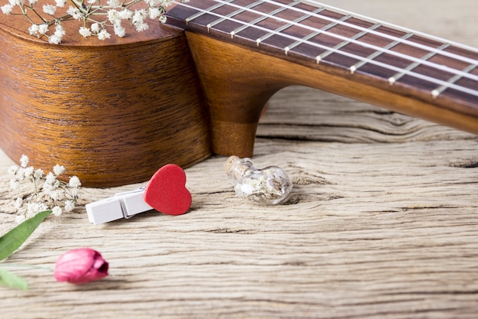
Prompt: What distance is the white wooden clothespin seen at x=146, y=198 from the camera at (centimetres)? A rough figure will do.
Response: The white wooden clothespin seen at x=146, y=198 sits 34 centimetres from the camera.

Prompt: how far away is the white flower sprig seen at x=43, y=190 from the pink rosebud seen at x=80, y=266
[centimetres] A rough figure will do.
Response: As the crow flies, the pink rosebud seen at x=80, y=266 to the white flower sprig seen at x=43, y=190 is 6 centimetres.

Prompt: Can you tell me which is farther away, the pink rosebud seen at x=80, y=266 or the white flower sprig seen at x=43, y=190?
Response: Of the pink rosebud seen at x=80, y=266 and the white flower sprig seen at x=43, y=190, the more distant from the viewpoint is the white flower sprig.

